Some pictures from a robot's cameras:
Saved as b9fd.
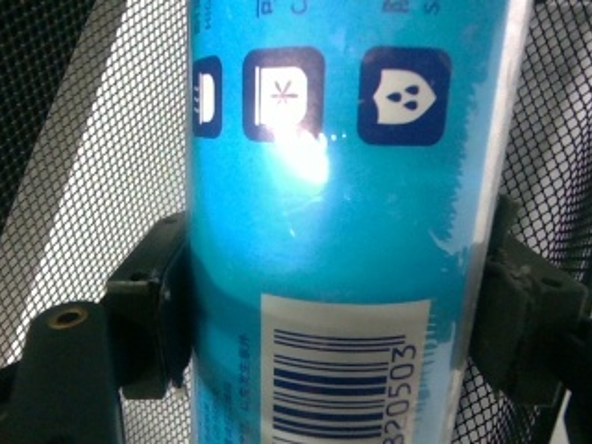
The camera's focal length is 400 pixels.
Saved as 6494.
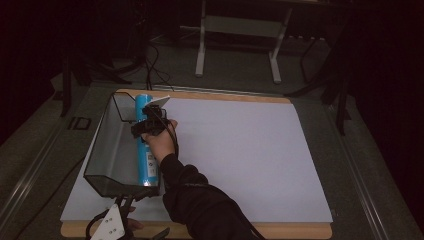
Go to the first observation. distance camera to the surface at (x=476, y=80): 0.049 m
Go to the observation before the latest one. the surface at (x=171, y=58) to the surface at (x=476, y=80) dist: 0.192 m
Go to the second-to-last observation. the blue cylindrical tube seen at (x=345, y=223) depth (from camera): 0.050 m
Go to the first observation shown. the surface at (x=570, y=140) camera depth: 0.149 m
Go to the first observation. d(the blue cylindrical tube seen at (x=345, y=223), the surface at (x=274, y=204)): 0.009 m
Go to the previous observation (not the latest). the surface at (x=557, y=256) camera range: 0.146 m
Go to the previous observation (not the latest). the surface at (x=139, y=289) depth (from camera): 0.063 m
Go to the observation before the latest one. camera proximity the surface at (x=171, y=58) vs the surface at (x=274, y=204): The surface at (x=274, y=204)
